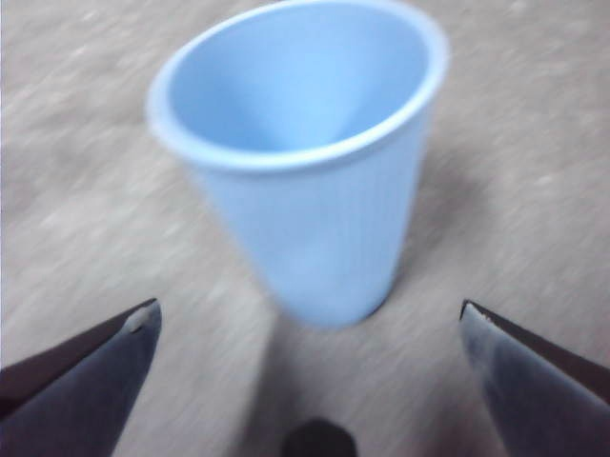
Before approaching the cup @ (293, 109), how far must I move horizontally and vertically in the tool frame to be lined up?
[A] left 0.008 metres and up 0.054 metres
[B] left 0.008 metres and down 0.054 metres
A
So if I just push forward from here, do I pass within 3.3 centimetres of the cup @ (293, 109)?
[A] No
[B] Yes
A
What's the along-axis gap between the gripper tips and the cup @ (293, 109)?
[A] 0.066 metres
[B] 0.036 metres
A
